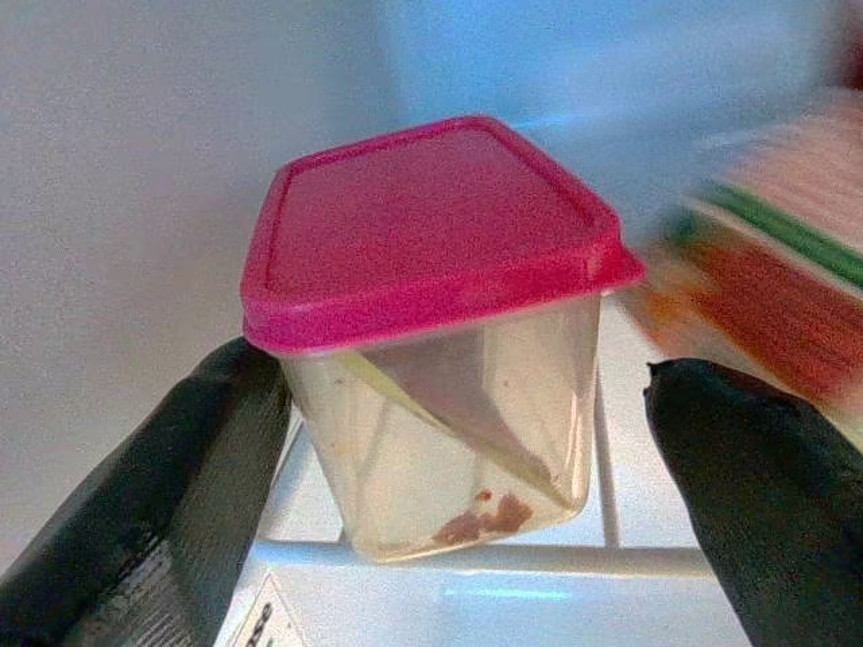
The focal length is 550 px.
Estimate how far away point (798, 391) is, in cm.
9.3
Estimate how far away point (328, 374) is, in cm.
8.3
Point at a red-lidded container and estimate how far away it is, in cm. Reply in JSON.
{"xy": [429, 266], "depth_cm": 7.8}
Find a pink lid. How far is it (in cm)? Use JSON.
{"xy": [445, 223], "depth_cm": 9.4}
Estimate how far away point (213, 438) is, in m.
0.069
